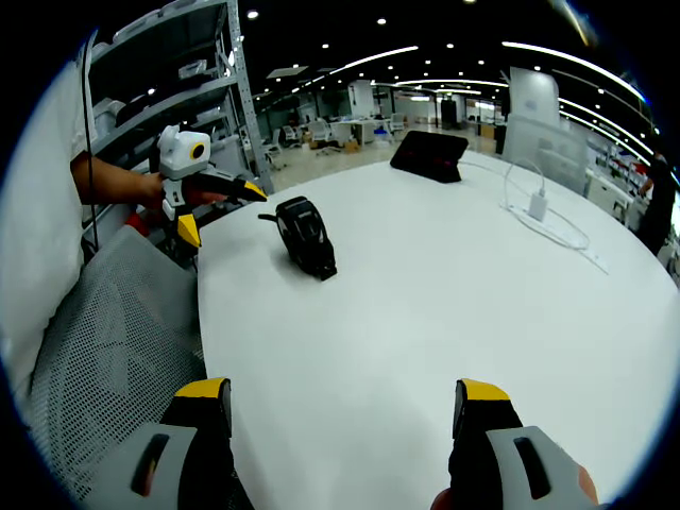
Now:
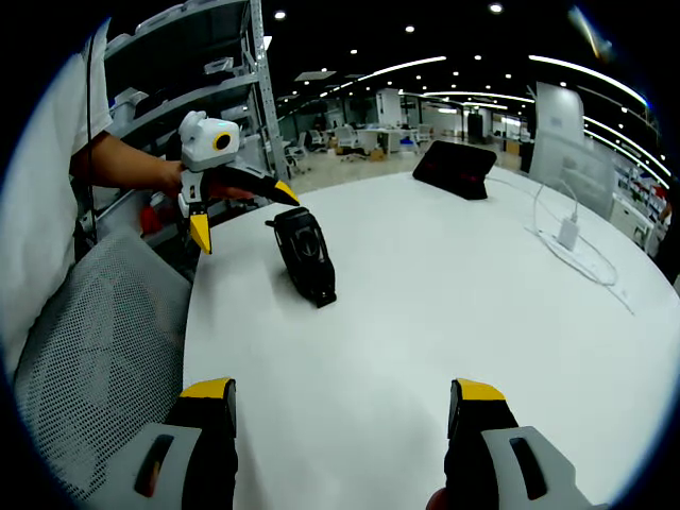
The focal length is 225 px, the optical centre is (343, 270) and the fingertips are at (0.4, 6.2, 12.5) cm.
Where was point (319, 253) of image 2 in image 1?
[319, 234]
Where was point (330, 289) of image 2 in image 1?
[331, 263]
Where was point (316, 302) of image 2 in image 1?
[320, 276]
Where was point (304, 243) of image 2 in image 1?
[307, 225]
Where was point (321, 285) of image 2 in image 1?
[322, 261]
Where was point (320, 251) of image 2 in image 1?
[320, 232]
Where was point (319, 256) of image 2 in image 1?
[319, 237]
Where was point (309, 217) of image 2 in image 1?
[309, 203]
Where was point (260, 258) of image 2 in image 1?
[262, 246]
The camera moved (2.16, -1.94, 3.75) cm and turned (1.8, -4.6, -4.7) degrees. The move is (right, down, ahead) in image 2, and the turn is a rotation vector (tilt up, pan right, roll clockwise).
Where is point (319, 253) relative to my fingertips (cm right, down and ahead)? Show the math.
In image 1: (319, 234)
Lens distortion: small
Corrected for the turn = (319, 234) rotated by (-1.8, 4.6, 4.7) degrees = (340, 240)
Disparity in x = 340 - 319 = 21 px
Pixels from centre = 340 - 343 = -3 px
Depth = (focal length * move right - pixels from centre * move ahead) / disparity = (225 * 2.16 - (-3) * 3.75) / 21 = (486 - (-11.25)) / 21 = 497.25 / 21 = 23.7 cm
Right of the camera = (x - centre x) * depth / focal length = (319 - 343) * 23.7 / 225 = -2.5 cm
Down from the camera = (y - centre y) * depth / focal length = (253 - 270) * 23.7 / 225 = -1.8 cm
Offset = (right, down, depth) - fingertips = (-2.5, -1.8, 23.7) - (0.4, 6.2, 12.5) = (-2.9, -8.0, 11.2) cm
Between the fingers? no
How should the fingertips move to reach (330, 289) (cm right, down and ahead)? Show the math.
In image 1: (331, 263)
Lens distortion: small
Corrected for the turn = (331, 263) rotated by (-1.8, 4.6, 4.7) degrees = (349, 270)
Disparity in x = 349 - 330 = 19 px
Pixels from centre = 349 - 343 = 6 px
Depth = (focal length * move right - pixels from centre * move ahead) / disparity = (225 * 2.16 - 6 * 3.75) / 19 = (486 - 22.5) / 19 = 463.5 / 19 = 24.4 cm
Right of the camera = (x - centre x) * depth / focal length = (330 - 343) * 24.4 / 225 = -1.4 cm
Down from the camera = (y - centre y) * depth / focal length = (289 - 270) * 24.4 / 225 = 2.1 cm
Offset = (right, down, depth) - fingertips = (-1.4, 2.1, 24.4) - (0.4, 6.2, 12.5) = (-1.8, -4.1, 11.9) cm
Between the fingers? no
